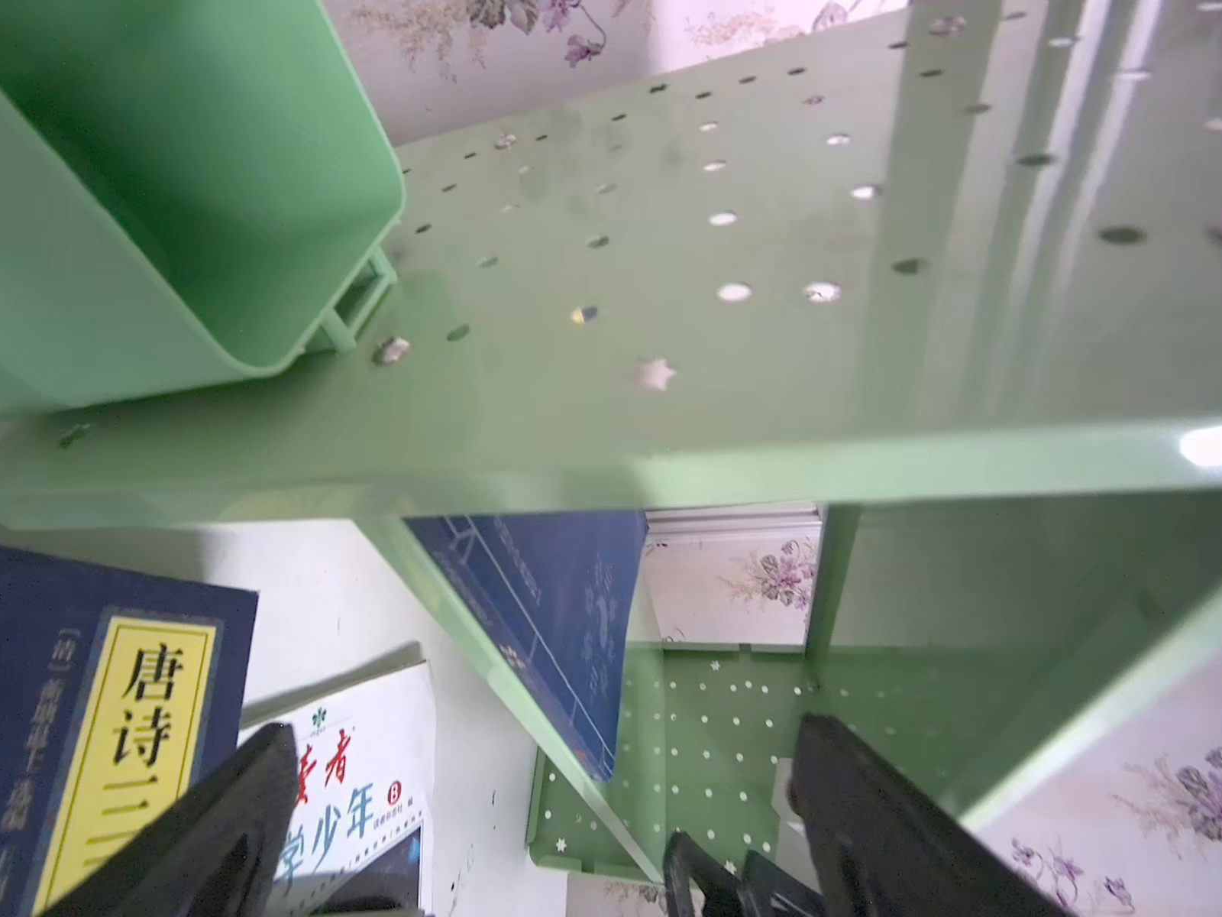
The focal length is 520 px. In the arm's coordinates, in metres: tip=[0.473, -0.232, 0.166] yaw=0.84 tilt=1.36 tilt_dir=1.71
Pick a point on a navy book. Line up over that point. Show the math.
Navy book: pixel (38, 685)
Spot straight below the gripper: (49, 731)
Error right in the picture ~ -0.005 m
Error up in the picture ~ 0.010 m
Picture right, in the arm's axes = (cos(yaw), sin(yaw)) = (cos(0.84), sin(0.84)) = (0.667, 0.745)
Picture up, in the arm's axes = (-sin(yaw), cos(yaw)) = (-0.745, 0.667)
Move = error right * picture right + error up * picture up = -0.005 * (0.667, 0.745) + 0.010 * (-0.745, 0.667) = (-0.011, 0.003) m
Goal = tip + move = (0.473, -0.232) + (-0.011, 0.003) = (0.462, -0.229) m
Length of the move = sqrt((-0.011)**2 + 0.003**2) = 0.011 m
Lined up already (within 0.02 m)? 0.011 < 0.02, so yes
